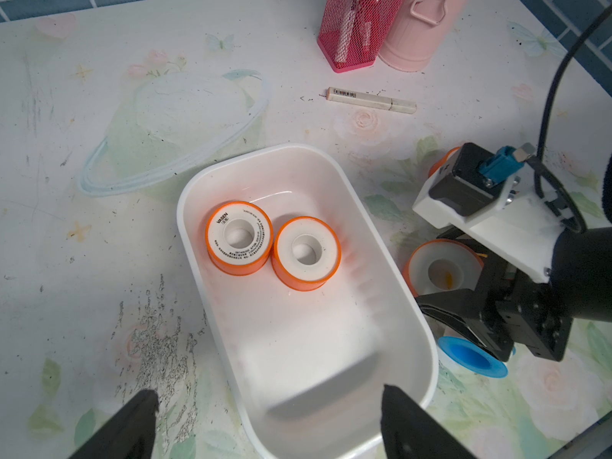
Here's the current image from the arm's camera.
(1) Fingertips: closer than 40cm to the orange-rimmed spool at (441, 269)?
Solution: yes
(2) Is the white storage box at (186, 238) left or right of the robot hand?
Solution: left
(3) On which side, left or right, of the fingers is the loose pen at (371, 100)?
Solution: right
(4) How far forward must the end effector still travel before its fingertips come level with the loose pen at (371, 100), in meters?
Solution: 0.349m
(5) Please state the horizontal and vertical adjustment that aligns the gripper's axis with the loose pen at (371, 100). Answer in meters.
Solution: 0.148m right, then 0.093m up
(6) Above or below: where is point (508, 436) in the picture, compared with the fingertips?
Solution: below
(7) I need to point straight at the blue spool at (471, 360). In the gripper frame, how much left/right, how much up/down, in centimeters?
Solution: 19.9cm right, then 12.0cm down
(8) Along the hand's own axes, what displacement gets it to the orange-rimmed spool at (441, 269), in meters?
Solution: 0.184m right, then 0.057m down, then 0.168m forward
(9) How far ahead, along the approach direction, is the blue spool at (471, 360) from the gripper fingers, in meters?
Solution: 0.114m
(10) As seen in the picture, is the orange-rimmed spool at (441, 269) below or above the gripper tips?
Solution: above
